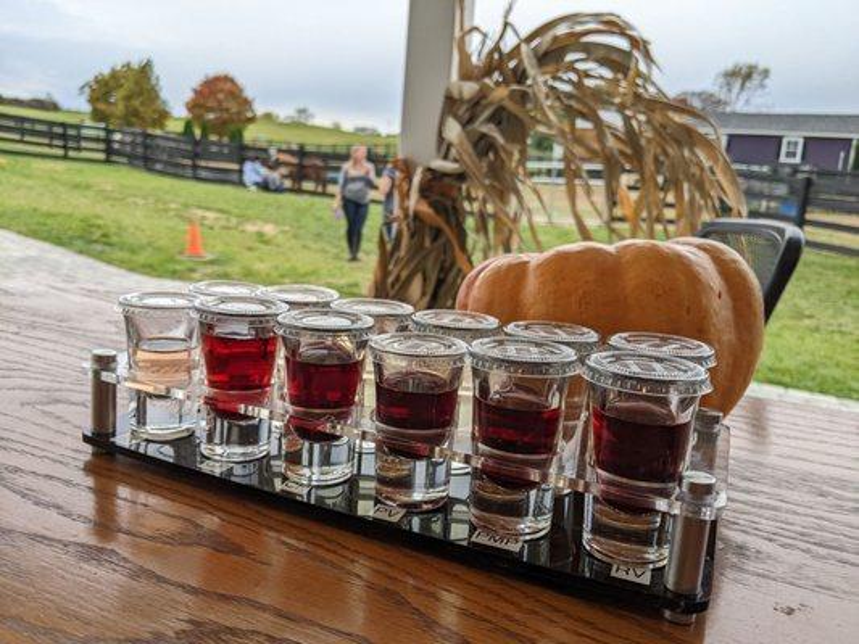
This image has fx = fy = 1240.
What distance is the black patio chair @ [761, 250] from the camera at?
Answer: 4.56 m.
